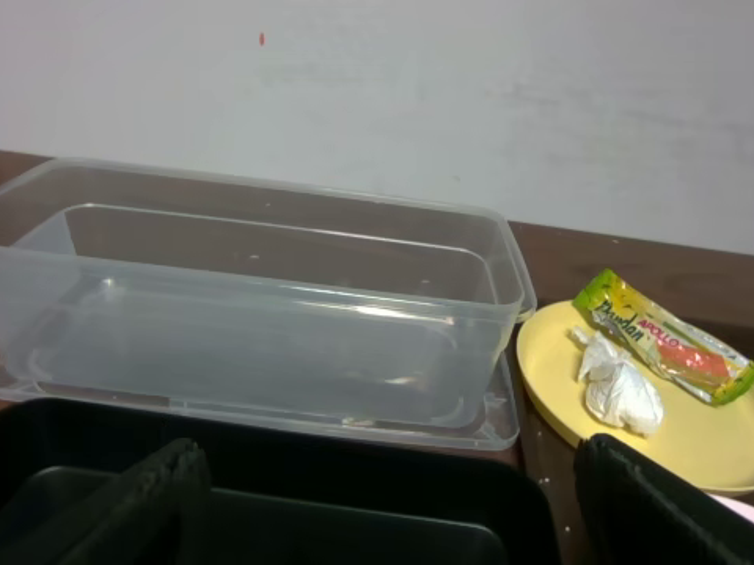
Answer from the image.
Compared with the spot now at the image centre, does the round yellow plate near (728, 446) slip out of the picture earlier or later when the camera turns left? Answer in JSON.
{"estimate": "earlier"}

Would cropping away the left half of the photo leave the part of the round yellow plate near (728, 446) in it? Answer in JSON.
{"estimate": "yes"}

Turn this photo upside down. Is the gripper then to the left or right of the white tissue? Answer in JSON.
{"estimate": "right"}

